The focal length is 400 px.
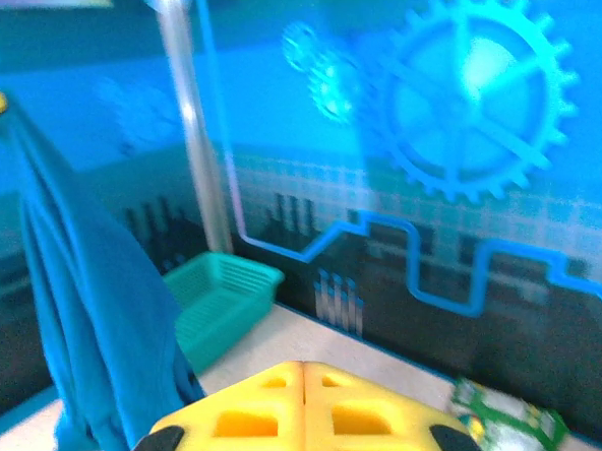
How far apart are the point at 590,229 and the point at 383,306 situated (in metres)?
0.39

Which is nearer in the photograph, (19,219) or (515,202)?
(515,202)

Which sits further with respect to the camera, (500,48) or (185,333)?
(185,333)

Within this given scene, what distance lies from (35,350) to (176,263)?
34.9 cm

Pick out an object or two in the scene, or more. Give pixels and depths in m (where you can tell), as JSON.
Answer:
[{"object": "basket", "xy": [222, 297], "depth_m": 1.044}, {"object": "hanging t-shirt", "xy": [75, 303]}]

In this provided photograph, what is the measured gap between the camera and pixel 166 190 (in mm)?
944

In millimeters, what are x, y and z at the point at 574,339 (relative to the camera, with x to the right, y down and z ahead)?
(400, 167, 574)

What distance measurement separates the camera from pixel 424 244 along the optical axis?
2.248 feet

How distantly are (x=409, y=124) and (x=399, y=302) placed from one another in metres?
0.34

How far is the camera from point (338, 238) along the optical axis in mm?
814

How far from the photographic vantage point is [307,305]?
0.96 m

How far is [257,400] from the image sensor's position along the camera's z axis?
0.230ft

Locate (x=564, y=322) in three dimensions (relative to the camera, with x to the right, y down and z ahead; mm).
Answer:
(386, 142, 575)

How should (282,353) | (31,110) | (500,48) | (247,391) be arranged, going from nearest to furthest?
(247,391), (500,48), (31,110), (282,353)

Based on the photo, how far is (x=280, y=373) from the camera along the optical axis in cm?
8.3

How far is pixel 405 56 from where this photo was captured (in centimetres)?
59.0

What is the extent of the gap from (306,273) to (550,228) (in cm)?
51.0

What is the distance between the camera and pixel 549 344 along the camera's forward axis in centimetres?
60.1
